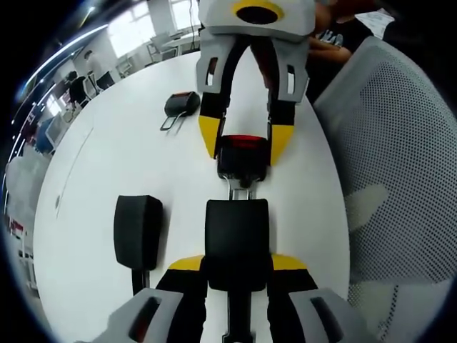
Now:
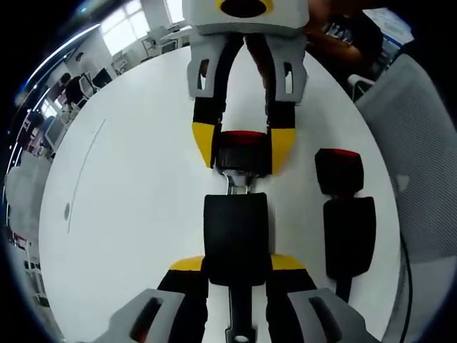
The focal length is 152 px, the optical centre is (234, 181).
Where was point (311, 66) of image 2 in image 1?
hidden
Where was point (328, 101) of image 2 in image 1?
hidden
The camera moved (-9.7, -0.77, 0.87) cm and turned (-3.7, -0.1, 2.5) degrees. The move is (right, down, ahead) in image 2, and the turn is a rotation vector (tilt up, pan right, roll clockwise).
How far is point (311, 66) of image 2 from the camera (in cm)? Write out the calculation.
In image 1: hidden, so can't triangulate
Depth by eye ~ 25.4 cm
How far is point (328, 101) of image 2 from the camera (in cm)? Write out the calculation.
In image 1: hidden, so can't triangulate
Depth by eye ~ 19.8 cm
